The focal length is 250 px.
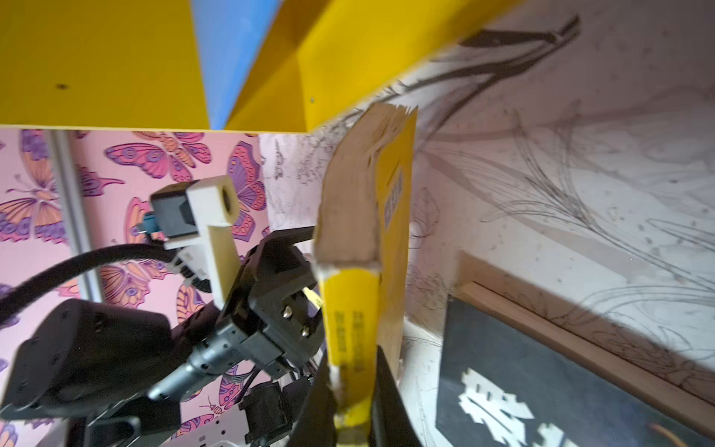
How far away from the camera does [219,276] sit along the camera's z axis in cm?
18.2

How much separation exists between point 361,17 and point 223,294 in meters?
0.270

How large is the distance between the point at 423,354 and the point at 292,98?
361 millimetres

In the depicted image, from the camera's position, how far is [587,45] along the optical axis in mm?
129

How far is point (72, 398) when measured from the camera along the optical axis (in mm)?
152

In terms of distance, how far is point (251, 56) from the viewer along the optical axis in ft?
0.553

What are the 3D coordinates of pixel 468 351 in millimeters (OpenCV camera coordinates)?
(86, 91, 183)

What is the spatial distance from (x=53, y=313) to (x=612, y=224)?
343 millimetres

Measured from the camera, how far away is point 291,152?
488 mm

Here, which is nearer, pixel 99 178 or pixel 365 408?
pixel 365 408

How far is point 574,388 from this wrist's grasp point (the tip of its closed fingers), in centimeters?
13.1

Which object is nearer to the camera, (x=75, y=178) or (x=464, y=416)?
(x=464, y=416)

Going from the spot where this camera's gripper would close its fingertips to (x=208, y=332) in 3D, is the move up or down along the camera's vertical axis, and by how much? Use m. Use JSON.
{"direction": "down", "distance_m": 0.035}

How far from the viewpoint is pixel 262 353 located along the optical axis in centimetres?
17.9

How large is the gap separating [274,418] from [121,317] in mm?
380

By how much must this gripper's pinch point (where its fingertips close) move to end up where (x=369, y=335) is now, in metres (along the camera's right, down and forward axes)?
(0.005, -0.023, -0.033)

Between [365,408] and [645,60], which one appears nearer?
[365,408]

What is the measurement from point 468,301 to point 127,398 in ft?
0.815

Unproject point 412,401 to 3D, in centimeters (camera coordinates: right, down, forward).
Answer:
(7.0, 19.6, 28.6)

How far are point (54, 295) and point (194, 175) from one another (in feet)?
1.188

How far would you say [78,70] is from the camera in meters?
0.255

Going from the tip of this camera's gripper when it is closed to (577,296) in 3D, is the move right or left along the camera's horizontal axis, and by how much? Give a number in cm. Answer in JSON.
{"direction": "right", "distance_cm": 13.3}

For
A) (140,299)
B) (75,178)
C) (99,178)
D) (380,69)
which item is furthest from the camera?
(140,299)

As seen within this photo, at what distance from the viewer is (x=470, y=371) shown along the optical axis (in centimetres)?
18.7

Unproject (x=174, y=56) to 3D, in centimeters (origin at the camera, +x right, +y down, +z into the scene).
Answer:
(-20.9, -18.0, 29.9)

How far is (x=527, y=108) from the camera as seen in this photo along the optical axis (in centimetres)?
15.4

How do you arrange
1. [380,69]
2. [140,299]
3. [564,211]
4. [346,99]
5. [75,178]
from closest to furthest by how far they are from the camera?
[564,211]
[380,69]
[346,99]
[75,178]
[140,299]
